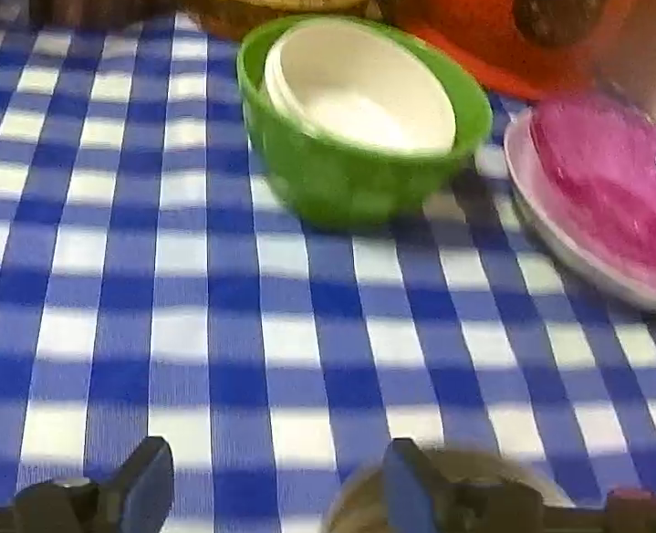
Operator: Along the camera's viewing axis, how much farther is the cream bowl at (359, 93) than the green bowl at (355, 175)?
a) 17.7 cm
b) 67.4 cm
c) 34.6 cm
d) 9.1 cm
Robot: d)
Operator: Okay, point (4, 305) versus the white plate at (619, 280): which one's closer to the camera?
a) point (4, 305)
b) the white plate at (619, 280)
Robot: a)
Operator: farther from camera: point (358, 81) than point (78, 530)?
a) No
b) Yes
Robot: b)
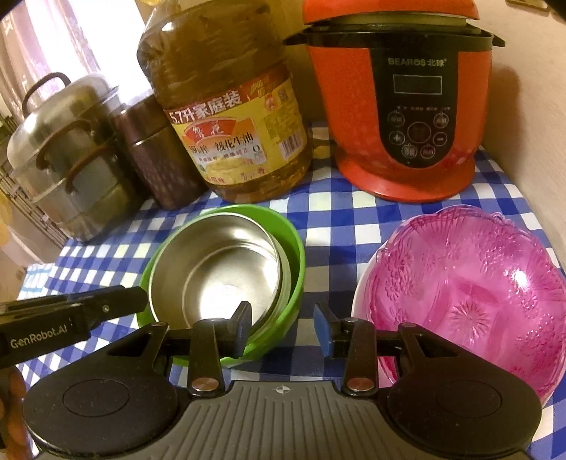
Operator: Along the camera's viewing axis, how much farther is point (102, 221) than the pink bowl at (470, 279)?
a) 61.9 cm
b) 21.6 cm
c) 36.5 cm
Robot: b)
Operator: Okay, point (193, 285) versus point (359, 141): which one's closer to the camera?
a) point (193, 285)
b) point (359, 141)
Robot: a)
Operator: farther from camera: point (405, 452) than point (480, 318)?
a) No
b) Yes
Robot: a)
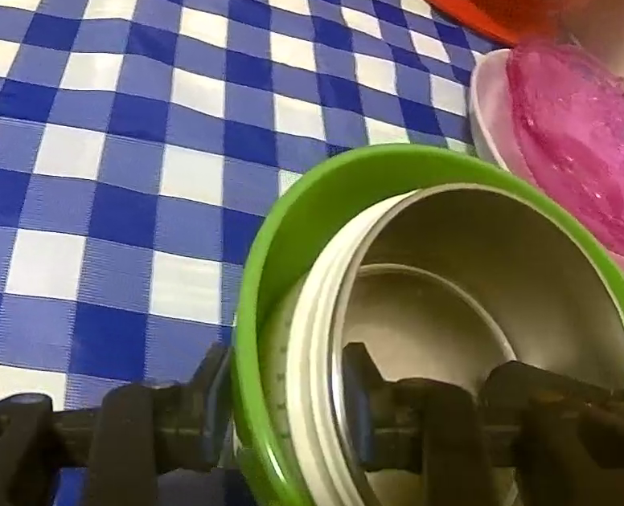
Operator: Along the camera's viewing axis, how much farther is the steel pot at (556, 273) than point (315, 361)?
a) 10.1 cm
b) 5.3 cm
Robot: b)
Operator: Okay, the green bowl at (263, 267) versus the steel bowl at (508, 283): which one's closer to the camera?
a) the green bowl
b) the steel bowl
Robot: a)
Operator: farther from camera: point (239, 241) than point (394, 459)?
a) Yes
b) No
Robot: a)
